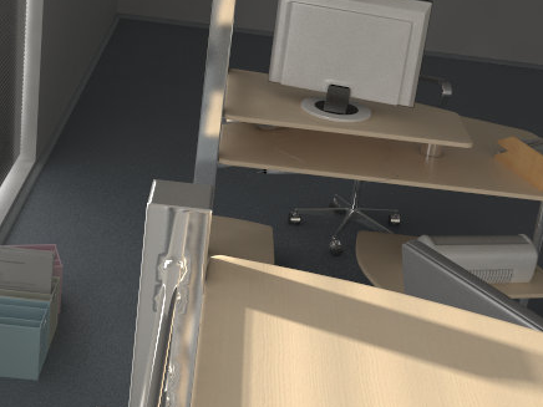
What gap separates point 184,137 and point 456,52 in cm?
305

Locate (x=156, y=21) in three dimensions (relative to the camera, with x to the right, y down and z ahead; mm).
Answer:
(-848, -1340, 8113)

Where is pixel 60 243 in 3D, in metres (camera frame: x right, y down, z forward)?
(-0.88, 0.16, 4.61)

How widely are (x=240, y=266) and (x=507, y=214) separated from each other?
14.3 ft

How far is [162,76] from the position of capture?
691cm

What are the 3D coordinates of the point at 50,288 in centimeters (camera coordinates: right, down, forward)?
(-76, 29, 384)

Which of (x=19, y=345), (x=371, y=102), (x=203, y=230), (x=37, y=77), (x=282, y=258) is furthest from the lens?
(x=37, y=77)

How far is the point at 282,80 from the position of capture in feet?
12.5

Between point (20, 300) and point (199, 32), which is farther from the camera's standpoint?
point (199, 32)

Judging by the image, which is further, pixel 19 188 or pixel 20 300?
pixel 19 188

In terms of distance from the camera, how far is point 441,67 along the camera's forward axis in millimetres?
7948

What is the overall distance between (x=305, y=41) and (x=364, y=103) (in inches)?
13.4

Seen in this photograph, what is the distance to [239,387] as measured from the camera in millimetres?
1069

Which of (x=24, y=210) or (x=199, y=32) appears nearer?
(x=24, y=210)

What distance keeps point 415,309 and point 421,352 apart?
0.32 ft

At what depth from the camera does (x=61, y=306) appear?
412cm

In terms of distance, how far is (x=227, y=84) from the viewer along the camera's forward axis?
3941 millimetres

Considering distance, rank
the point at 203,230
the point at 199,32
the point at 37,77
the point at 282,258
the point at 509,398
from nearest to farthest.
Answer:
the point at 509,398 < the point at 203,230 < the point at 282,258 < the point at 37,77 < the point at 199,32

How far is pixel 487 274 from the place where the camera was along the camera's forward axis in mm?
4060

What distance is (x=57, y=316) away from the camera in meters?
3.99

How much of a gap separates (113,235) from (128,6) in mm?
3744

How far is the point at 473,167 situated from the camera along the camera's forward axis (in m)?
3.92

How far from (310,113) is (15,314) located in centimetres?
120
